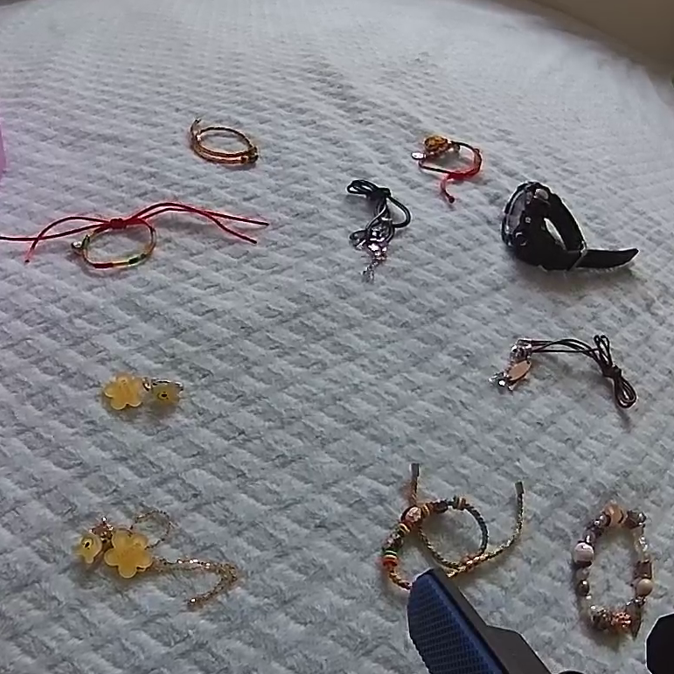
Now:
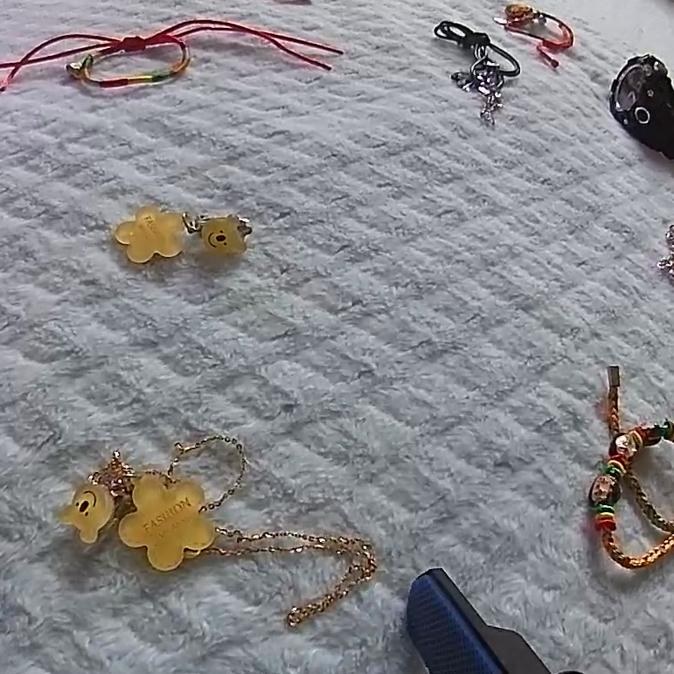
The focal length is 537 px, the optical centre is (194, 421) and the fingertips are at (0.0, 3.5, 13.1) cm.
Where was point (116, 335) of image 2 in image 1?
[105, 454]
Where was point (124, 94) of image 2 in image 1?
[111, 275]
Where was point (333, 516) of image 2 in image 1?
[215, 553]
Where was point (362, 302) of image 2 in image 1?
[245, 432]
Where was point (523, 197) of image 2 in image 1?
[380, 341]
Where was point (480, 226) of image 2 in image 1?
[337, 372]
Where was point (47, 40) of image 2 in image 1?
[56, 217]
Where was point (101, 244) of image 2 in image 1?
[96, 397]
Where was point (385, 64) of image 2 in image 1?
[300, 231]
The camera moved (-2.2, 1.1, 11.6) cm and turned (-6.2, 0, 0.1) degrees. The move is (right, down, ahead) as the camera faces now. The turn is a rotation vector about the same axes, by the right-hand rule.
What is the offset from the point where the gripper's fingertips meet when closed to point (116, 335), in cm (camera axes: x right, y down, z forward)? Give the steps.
Same point in image 1: (105, 454)
Lens distortion: small
Corrected for the turn = (105, 454) rotated by (6.2, 0, -0.1) degrees = (105, 396)
Disparity in y = 396 - 335 = 61 px
Pixels from centre = 396 - 421 = -25 px
Depth = (focal length * move down - pixels from centre * move ahead) / disparity = (537 * 1.1 - (-25) * 11.6) / 61 = (590.7 - (-290)) / 61 = 880.7 / 61 = 14.4 cm
Right of the camera = (x - centre x) * depth / focal length = (116 - 194) * 14.4 / 537 = -2.1 cm
Down from the camera = (y - centre y) * depth / focal length = (335 - 421) * 14.4 / 537 = -2.3 cm
Offset = (right, down, depth) - fingertips = (-2.1, -2.3, 14.4) - (0.0, 3.5, 13.1) = (-2.1, -5.8, 1.3) cm
Is that point where the fingertips would close? no
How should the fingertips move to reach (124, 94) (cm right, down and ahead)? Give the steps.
Same point in image 1: (111, 275)
Lens distortion: too large to triangulate
Depth by eye ≈ 18.9 cm
Right of the camera ≈ -2.9 cm
Down from the camera ≈ -13.3 cm
Offset = (right, down, depth) - fingertips = (-2.9, -13.3, 18.9) - (0.0, 3.5, 13.1) = (-2.9, -16.8, 5.8) cm
Is that point where the fingertips would close? no
